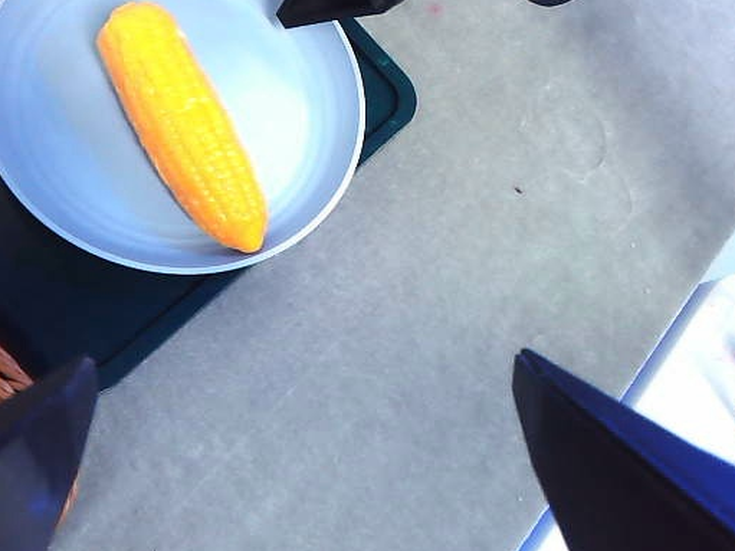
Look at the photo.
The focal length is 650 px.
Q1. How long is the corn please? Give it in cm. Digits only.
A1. 14.5

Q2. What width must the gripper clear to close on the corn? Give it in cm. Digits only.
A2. 4.7

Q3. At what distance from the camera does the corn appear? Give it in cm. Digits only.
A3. 32.5

